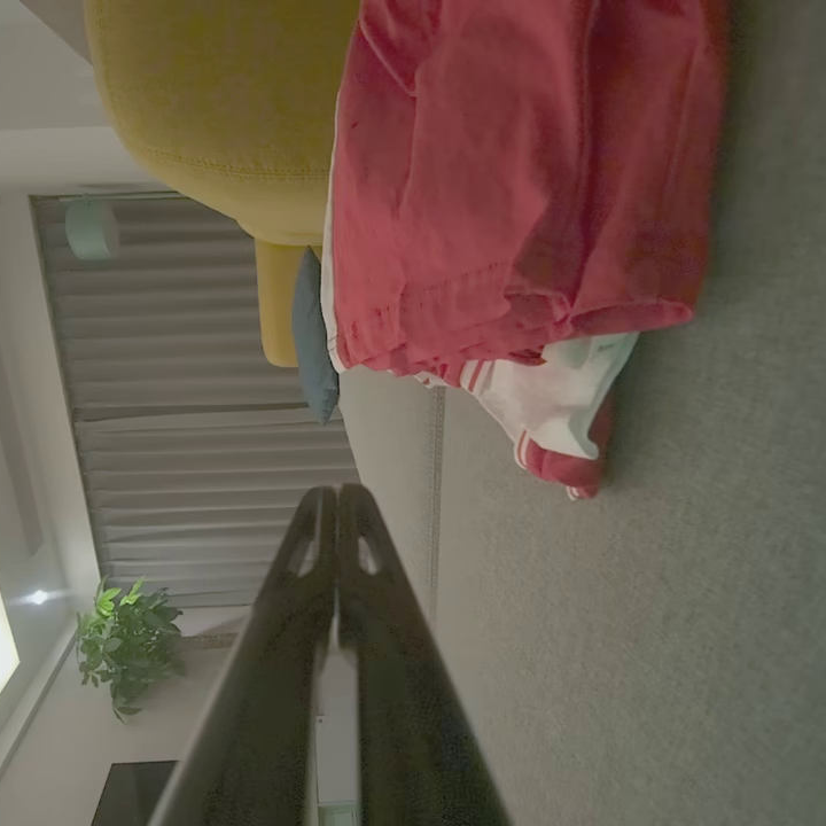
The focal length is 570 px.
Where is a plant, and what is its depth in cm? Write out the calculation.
Position in the image: (130, 661)
Edges: (83, 682), (171, 607)
Apparent size = √((171 − 83)² + (682 − 607)²) = 116 px
True size ≈ 70.2 cm
Depth = focal length × true size ÷ apparent size = 570 × 70.2 ÷ 116 = 344.9 cm
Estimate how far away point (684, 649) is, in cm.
16.7
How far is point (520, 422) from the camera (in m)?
0.240
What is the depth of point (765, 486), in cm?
13.7
